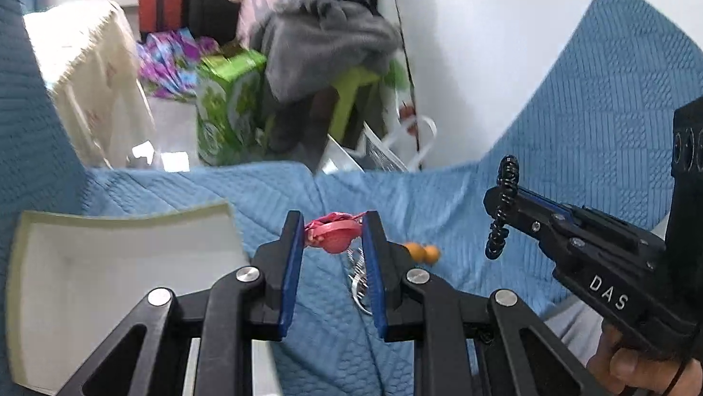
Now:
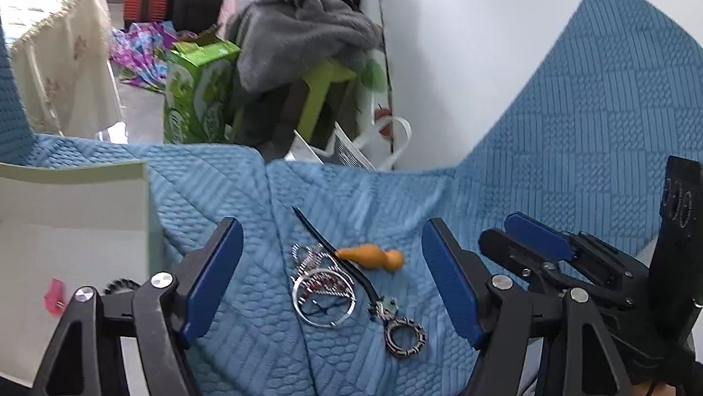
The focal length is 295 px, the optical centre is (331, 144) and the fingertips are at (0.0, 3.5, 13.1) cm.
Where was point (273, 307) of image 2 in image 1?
[337, 303]
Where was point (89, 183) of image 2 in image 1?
[171, 224]
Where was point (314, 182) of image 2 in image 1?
[359, 190]
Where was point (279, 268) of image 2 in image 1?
[339, 270]
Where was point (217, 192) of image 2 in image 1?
[276, 208]
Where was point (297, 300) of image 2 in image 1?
[356, 295]
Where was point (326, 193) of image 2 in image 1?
[369, 200]
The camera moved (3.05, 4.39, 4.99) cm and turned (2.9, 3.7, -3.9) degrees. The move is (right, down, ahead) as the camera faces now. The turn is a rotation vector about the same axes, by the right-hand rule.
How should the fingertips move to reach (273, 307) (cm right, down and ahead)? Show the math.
In image 1: (337, 303)
Lens distortion: too large to triangulate
Depth by eye ≈ 24.9 cm
Right of the camera ≈ -5.7 cm
Down from the camera ≈ 15.6 cm
From the fingertips = (right, down, depth) - fingertips = (-5.7, 15.6, 24.9) - (0.0, 3.5, 13.1) = (-5.7, 12.1, 11.8) cm
Between the fingers? no
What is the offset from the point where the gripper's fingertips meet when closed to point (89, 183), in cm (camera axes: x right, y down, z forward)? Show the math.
In image 1: (171, 224)
Lens distortion: too large to triangulate
Depth by eye ≈ 17.8 cm
Right of the camera ≈ -19.7 cm
Down from the camera ≈ 3.1 cm
From the fingertips = (right, down, depth) - fingertips = (-19.7, 3.1, 17.8) - (0.0, 3.5, 13.1) = (-19.7, -0.4, 4.7) cm
Between the fingers? no
